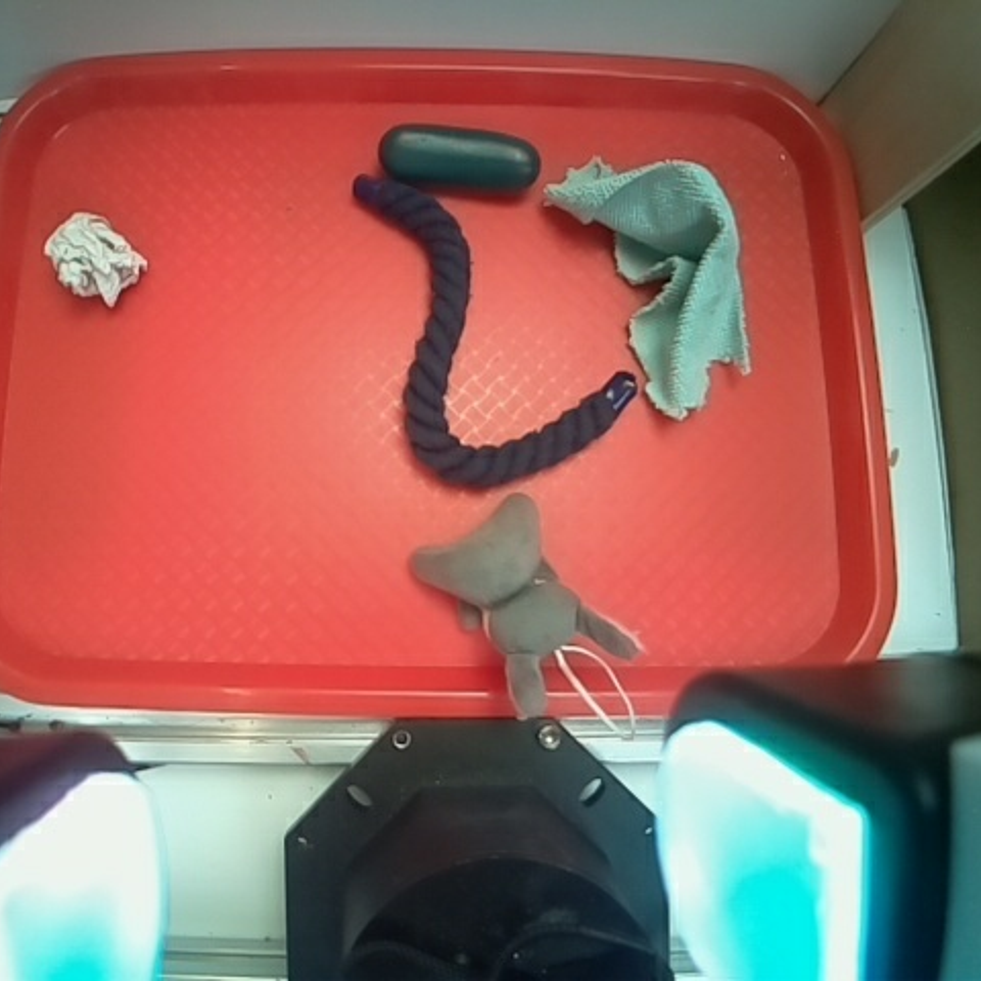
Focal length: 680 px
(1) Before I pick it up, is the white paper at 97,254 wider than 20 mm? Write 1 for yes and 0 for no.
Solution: 1
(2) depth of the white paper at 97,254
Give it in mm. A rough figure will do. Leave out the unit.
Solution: 283
